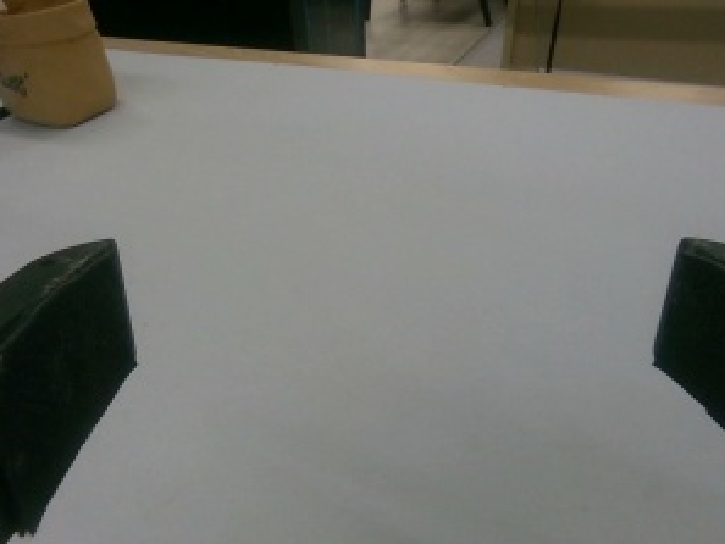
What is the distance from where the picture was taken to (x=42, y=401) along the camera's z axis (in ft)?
0.219

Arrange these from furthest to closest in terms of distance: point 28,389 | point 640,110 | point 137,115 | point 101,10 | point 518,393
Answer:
point 101,10 → point 137,115 → point 640,110 → point 518,393 → point 28,389

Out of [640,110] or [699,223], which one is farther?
[640,110]

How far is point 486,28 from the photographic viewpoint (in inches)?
124.70

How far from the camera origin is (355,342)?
0.201 meters

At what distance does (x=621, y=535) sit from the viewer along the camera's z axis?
0.458ft

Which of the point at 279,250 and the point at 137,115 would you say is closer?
the point at 279,250

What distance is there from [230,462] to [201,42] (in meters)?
1.508

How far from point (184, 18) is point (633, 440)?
5.028 ft

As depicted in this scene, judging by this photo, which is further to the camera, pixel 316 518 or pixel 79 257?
pixel 316 518

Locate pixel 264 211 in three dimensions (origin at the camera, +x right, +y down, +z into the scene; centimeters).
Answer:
(-5.1, -3.2, 27.8)

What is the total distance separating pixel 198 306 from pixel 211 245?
0.044m

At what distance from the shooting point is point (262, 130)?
360 mm

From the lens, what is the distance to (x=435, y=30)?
316.5 cm

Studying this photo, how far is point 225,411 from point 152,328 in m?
0.056

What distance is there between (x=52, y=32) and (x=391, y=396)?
0.335 m

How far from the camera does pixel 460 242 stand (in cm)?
24.7

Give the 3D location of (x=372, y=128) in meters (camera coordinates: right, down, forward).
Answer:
(0.006, -0.096, 0.354)

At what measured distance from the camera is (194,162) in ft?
1.074

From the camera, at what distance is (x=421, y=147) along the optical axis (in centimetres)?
32.9

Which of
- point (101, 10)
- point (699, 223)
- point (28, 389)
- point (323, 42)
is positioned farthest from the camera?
point (323, 42)

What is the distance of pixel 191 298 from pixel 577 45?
1508 millimetres

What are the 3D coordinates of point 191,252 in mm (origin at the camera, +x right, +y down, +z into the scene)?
(-81, -9, 252)
